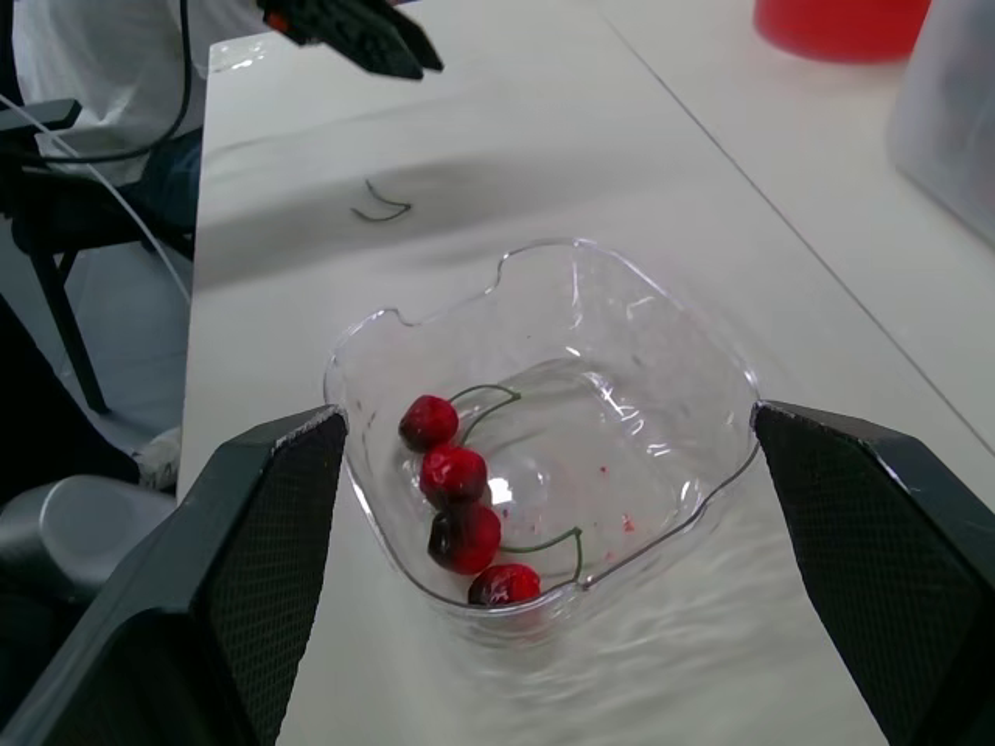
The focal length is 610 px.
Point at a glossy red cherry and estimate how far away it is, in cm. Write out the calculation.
Location: (454, 470)
Endpoints: (420, 476), (485, 476)
Apparent size = 485 - 420 = 65 px
Actual size ≈ 3.1 cm
Distance = focal length · actual size / apparent size = 610 · 3.1 / 65 = 29.1 cm
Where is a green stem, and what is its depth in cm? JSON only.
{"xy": [576, 532], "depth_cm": 26.8}
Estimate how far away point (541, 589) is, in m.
0.27
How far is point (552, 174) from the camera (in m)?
0.45
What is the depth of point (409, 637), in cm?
26.1
